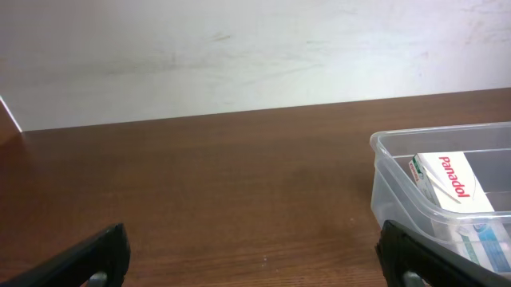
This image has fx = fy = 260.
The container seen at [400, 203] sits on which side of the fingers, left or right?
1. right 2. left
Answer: 1
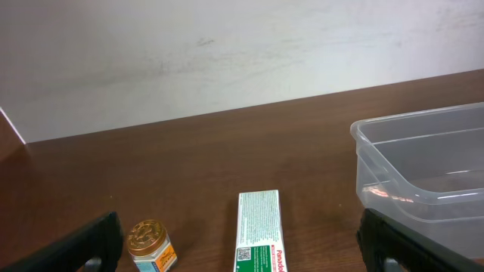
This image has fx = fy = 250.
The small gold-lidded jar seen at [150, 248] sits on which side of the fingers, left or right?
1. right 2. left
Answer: 2
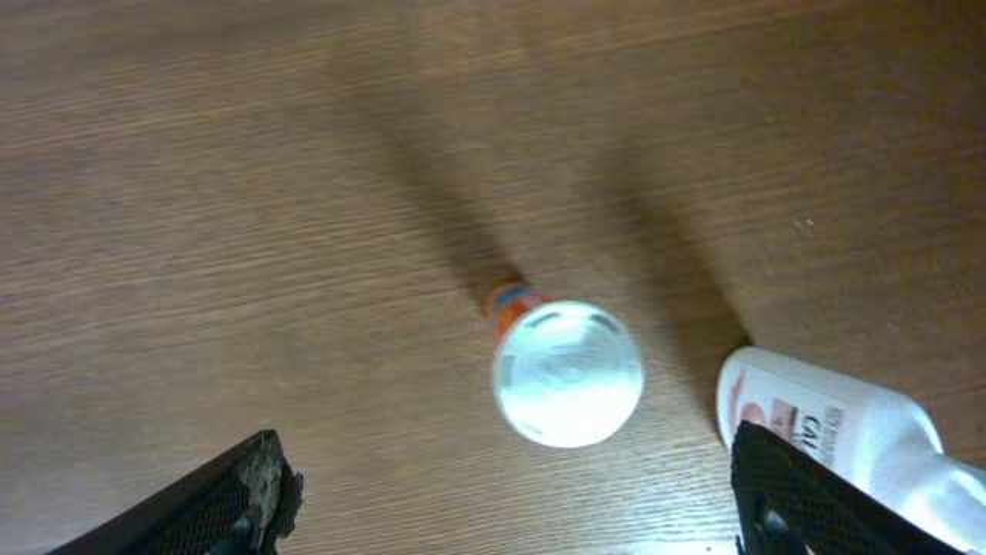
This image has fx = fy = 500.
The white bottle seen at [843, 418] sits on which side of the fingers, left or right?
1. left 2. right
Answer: 2
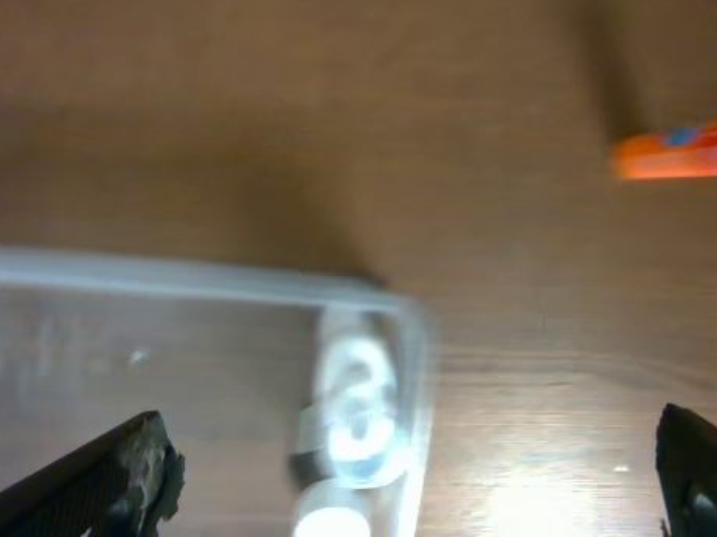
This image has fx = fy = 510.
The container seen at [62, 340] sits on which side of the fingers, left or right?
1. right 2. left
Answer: 2
